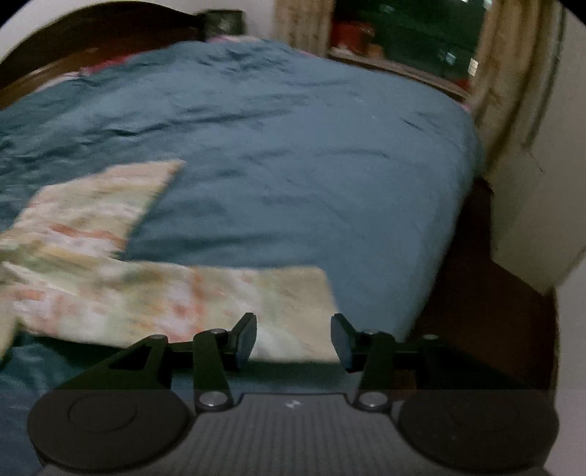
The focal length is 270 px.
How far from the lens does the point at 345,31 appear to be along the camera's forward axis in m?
1.70

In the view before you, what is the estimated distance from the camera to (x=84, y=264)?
218mm

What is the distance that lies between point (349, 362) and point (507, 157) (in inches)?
72.22

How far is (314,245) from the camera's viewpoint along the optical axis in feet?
0.91

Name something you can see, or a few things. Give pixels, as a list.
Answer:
- dark wooden headboard [91, 40]
- white wardrobe [542, 189]
- dark window [403, 32]

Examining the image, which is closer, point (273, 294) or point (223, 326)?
point (223, 326)

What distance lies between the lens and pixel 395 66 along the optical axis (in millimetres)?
1747

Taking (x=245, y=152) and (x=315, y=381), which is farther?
(x=245, y=152)

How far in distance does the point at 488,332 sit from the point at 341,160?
0.89 metres

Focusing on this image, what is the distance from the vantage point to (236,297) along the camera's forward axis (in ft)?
0.74

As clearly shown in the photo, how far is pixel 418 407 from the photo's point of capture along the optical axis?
4.9 centimetres

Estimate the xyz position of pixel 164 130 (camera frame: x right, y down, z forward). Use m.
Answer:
(-0.270, -0.261, 0.482)

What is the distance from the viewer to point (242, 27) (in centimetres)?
186.7

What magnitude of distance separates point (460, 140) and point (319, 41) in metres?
1.73

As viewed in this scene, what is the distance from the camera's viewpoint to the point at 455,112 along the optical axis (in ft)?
2.36

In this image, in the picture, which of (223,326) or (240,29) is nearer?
(223,326)

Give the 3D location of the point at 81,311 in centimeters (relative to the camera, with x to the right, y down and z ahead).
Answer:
(-18.8, 5.0, 18.3)

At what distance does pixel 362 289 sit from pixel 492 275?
1.10m
